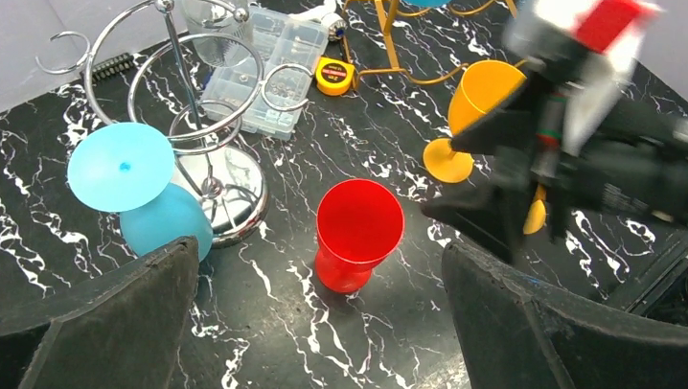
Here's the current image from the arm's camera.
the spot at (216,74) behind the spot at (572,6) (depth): 41cm.
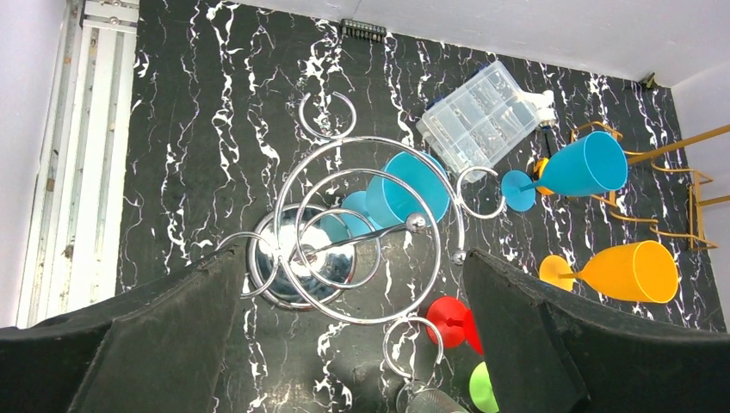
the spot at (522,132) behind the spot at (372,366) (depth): 12cm.
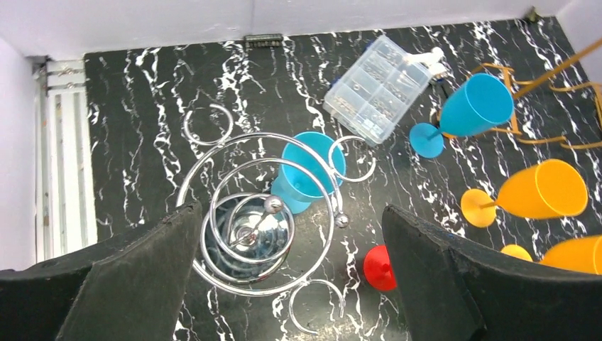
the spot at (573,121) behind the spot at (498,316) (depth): 63cm.
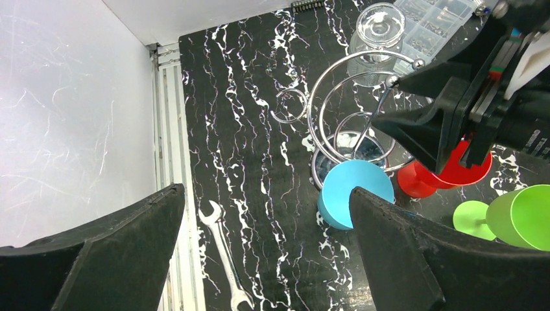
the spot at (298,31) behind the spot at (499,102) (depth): 48cm.
